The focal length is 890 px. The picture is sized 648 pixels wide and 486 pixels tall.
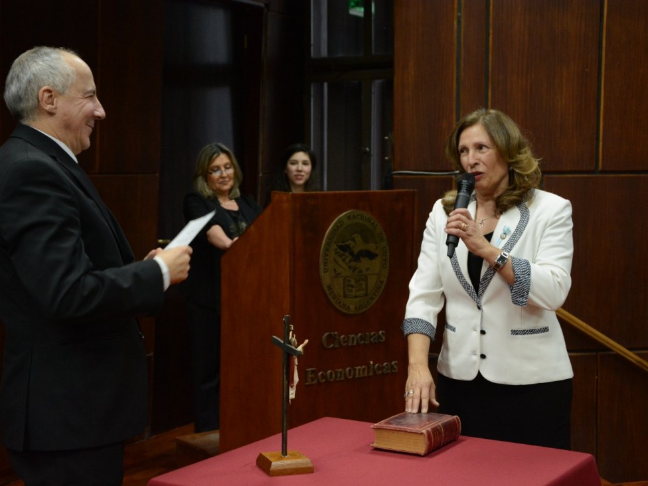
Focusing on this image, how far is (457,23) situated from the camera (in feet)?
13.5

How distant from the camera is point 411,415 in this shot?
220 centimetres

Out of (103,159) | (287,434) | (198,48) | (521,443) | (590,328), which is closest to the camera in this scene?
(287,434)

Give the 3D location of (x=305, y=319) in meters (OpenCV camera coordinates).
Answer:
(-0.08, 0.31, 3.63)

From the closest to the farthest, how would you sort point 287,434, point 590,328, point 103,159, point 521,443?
1. point 287,434
2. point 521,443
3. point 590,328
4. point 103,159

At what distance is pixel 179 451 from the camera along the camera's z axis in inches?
180

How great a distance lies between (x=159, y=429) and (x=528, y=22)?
3.29 metres

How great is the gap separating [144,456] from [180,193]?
174cm

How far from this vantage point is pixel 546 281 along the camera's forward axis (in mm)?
2505

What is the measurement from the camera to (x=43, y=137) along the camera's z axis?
2.13 meters

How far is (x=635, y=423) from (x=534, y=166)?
219 cm

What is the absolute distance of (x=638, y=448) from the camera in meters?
4.37

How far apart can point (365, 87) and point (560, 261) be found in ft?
15.9

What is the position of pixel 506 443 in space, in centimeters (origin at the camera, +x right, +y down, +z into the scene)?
(44, 48, 213)

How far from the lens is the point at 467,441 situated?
2.14m

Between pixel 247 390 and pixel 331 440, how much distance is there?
1743 mm

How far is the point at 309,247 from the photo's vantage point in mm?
3632

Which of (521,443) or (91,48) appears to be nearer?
(521,443)

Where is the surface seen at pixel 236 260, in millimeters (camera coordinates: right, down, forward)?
(-381, 77, 3873)

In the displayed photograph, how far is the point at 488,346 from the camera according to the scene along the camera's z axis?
2624mm

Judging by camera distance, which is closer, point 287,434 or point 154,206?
point 287,434

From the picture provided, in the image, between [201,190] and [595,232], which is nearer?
[595,232]

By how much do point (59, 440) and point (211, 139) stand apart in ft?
13.9
